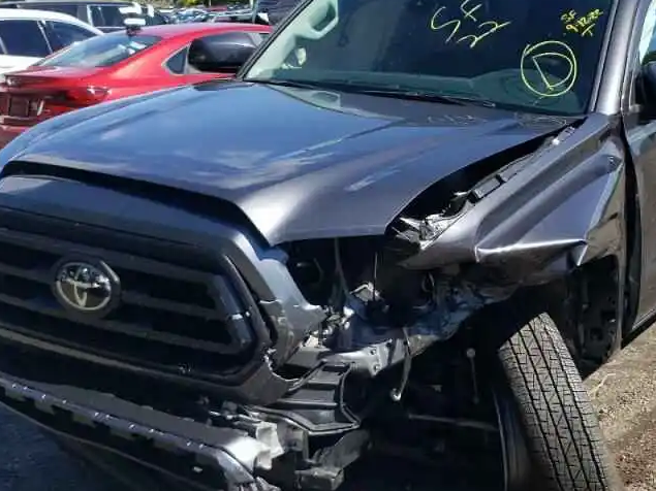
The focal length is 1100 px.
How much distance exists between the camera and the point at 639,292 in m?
4.14

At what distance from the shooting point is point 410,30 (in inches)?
181

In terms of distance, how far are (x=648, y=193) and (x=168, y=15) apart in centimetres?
2318

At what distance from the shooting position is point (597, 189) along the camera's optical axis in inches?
147

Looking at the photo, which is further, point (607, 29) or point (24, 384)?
point (607, 29)

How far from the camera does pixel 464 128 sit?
12.3ft

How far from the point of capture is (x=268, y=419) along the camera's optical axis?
3.08 meters

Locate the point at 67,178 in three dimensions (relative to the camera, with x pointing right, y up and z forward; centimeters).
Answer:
(-80, 21, 342)

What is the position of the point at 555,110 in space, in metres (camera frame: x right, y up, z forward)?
(0.84, 0.50, 4.05)

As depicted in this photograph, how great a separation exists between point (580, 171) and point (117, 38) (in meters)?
6.89

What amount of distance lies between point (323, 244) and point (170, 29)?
7354 mm

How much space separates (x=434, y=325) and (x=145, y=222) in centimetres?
90

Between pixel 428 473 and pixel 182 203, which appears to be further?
pixel 428 473

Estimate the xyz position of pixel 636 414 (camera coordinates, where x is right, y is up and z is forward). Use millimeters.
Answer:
(1344, -734, 4768)

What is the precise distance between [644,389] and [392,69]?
6.29ft

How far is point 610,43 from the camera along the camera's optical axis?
423 cm

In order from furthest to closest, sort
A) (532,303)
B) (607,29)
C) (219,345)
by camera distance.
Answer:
1. (607,29)
2. (532,303)
3. (219,345)

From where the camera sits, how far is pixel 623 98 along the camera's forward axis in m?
4.12

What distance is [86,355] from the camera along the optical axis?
331 centimetres

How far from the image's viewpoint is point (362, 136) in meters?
3.58

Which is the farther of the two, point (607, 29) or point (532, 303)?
point (607, 29)

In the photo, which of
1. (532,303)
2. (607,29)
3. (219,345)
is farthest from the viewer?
(607,29)

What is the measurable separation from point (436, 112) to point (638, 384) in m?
1.92
